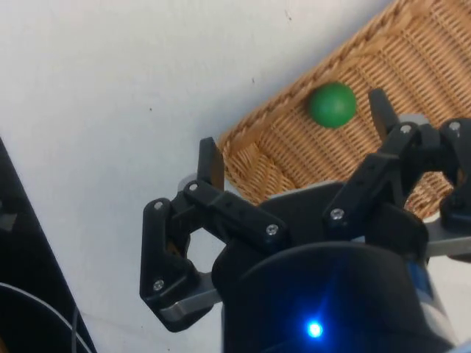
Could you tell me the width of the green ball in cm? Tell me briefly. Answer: The width of the green ball is 4.2cm.
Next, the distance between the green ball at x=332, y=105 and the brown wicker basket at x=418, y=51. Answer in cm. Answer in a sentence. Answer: Measured point to point, the green ball at x=332, y=105 and the brown wicker basket at x=418, y=51 are 9.5cm apart.
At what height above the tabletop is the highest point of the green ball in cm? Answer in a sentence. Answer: Measured up from the tabletop, the highest point of the green ball is at 5.3cm.
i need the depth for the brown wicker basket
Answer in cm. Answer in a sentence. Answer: Along the camera's viewing axis, the brown wicker basket is 41.0cm out.
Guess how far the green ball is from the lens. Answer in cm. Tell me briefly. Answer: The green ball sits 40.1cm from the camera.
